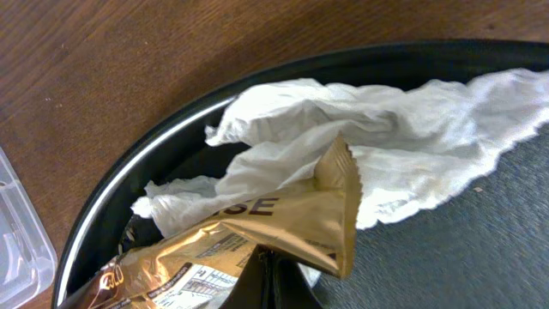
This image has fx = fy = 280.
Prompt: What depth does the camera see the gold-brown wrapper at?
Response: Approx. 74 millimeters

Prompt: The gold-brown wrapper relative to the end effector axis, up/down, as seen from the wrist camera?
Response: 24 millimeters up

